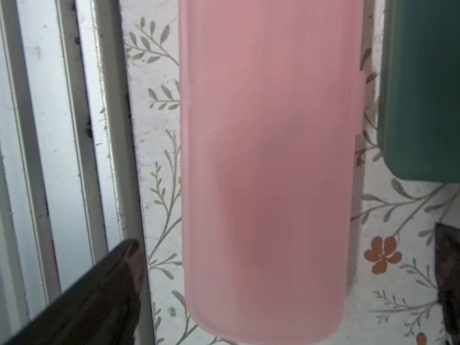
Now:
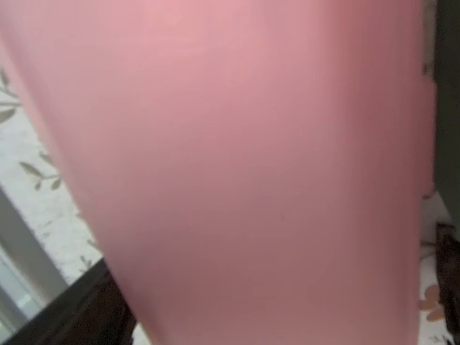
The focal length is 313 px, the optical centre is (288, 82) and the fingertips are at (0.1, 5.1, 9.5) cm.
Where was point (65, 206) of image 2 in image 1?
[161, 122]
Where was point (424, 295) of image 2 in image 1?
[371, 244]
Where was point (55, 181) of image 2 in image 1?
[162, 104]
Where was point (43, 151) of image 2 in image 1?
[165, 83]
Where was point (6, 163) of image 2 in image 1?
[140, 87]
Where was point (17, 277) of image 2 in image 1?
[111, 168]
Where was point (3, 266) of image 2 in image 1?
[107, 158]
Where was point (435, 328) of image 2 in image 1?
[379, 282]
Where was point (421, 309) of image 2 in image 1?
[366, 258]
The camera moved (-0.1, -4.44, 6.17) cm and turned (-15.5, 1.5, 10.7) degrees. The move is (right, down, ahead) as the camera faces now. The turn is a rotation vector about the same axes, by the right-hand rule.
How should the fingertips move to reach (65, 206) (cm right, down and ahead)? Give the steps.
Same point in image 1: (161, 122)
Lens distortion: small
With the camera's turn undone = (161, 122) rotated by (15.5, -1.5, -10.7) degrees = (154, 61)
Parallax in y = 61 - 206 = -145 px
Pixels from centre = 61 - 82 = -21 px
Depth = (focal length × move down - pixels from centre × move ahead) / parallax = (313 × (-4.44) - (-21) × 6.17) / (-145) = (-1389.72 - (-129.57)) / (-145) = -1260.15 / (-145) = 8.7 cm
Right of the camera ≈ -6.2 cm
Down from the camera ≈ 3.2 cm
From the fingertips = (right, down, depth) - fingertips = (-6.2, 3.2, 8.7) - (0.1, 5.1, 9.5) = (-6.3, -1.9, -0.8) cm
Between the fingers? no
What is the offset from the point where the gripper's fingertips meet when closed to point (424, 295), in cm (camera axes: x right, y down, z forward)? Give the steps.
Same point in image 1: (371, 244)
Lens distortion: small
With the camera's turn undone = (371, 244) rotated by (15.5, -1.5, -10.7) degrees = (374, 132)
Parallax in y = 132 - 295 = -163 px
Pixels from centre = 132 - 82 = 50 px
Depth = (focal length × move down - pixels from centre × move ahead) / parallax = (313 × (-4.44) - 50 × 6.17) / (-163) = (-1389.72 - 308.5) / (-163) = -1698.22 / (-163) = 10.4 cm
Right of the camera ≈ 4.5 cm
Down from the camera ≈ 6.6 cm
From the fingertips = (right, down, depth) - fingertips = (4.5, 6.6, 10.4) - (0.1, 5.1, 9.5) = (4.4, 1.5, 0.9) cm
Between the fingers? maybe
